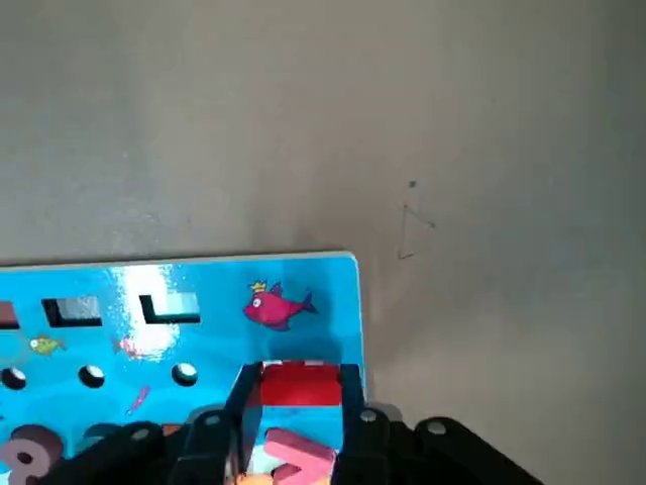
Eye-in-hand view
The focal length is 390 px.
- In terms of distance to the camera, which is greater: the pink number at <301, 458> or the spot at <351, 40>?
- The pink number at <301, 458>.
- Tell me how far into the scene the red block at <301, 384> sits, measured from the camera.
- 14.9 cm.
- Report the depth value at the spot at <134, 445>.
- 9.7 cm.
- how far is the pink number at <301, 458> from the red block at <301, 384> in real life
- 5.7 cm.
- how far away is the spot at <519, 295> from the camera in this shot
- 16.1 cm.
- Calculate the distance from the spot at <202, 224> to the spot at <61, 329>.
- 8.6 cm.
